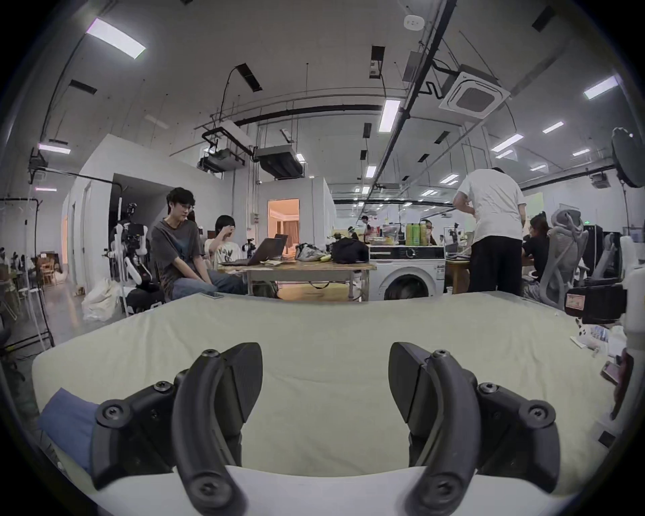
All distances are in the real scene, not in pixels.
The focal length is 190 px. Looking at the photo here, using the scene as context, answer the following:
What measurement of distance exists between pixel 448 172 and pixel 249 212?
759.2 centimetres

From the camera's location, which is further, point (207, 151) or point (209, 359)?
point (207, 151)

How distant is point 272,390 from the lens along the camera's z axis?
1.046ft

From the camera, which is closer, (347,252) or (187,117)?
(347,252)

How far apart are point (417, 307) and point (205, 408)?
906 millimetres

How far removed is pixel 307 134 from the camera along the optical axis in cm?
601.7

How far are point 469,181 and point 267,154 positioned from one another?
16.240 ft

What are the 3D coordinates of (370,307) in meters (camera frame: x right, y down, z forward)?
(0.222, 0.231, 0.863)

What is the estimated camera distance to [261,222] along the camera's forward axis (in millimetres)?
6221

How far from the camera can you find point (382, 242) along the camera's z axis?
1.416 m

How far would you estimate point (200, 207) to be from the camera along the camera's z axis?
448.1 cm

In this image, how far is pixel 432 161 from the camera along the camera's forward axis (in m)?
6.797

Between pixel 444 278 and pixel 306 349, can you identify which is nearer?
pixel 306 349

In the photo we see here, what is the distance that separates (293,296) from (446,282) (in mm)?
1250

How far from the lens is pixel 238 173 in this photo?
18.080 feet

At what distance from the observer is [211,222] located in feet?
15.979

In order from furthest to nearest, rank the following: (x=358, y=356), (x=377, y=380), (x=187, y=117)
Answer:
(x=187, y=117), (x=358, y=356), (x=377, y=380)

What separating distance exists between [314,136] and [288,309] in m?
7.085

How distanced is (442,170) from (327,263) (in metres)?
7.915

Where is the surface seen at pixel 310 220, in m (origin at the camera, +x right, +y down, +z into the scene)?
(-0.403, -1.257, 6.203)

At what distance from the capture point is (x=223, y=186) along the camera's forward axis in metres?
5.332

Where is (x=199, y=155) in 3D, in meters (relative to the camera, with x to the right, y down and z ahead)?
(-3.772, -3.164, 4.484)

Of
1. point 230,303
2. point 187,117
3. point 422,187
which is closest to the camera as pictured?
point 230,303
